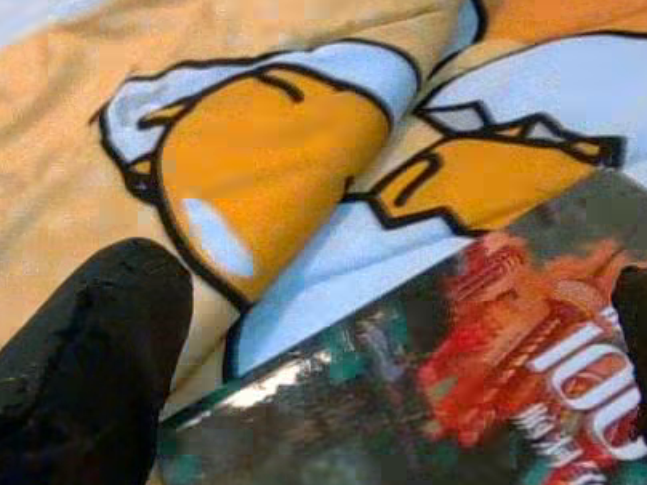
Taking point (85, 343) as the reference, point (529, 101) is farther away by 21.6 cm.
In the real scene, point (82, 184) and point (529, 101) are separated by 21.0 cm, point to point.
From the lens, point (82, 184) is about 30.8 cm away.
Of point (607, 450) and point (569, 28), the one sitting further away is point (569, 28).
